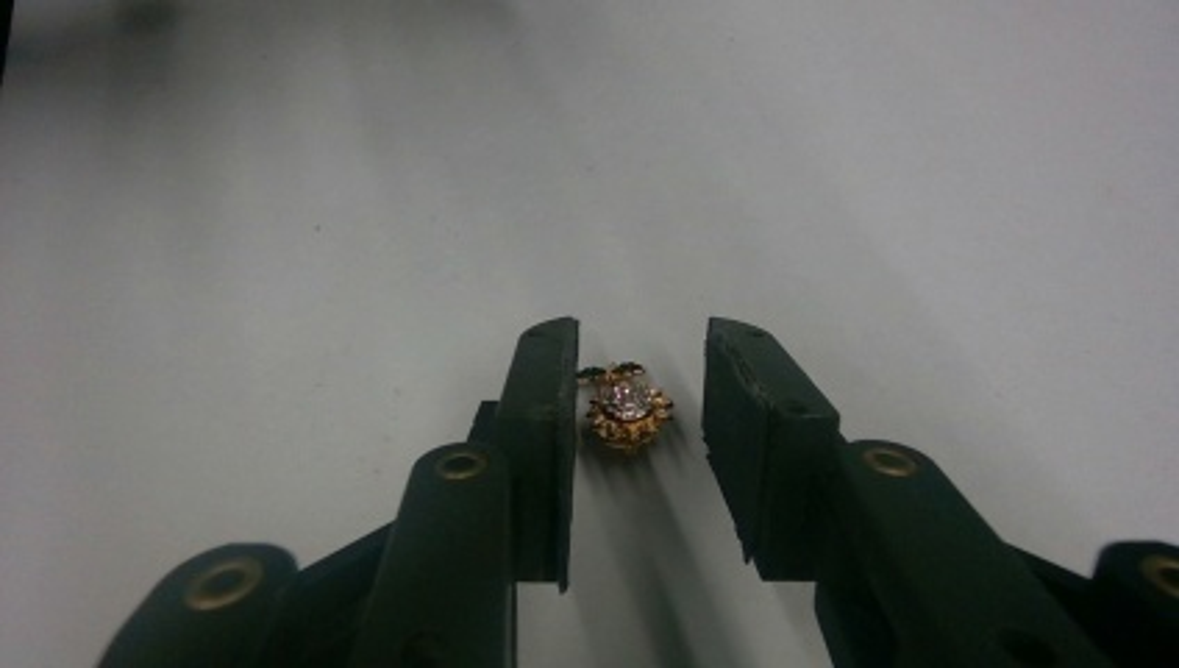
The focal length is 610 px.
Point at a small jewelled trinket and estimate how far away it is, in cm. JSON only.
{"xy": [627, 413], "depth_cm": 9.9}
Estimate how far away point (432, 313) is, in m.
0.13
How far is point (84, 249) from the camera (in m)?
0.14
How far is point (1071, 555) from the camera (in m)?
0.10
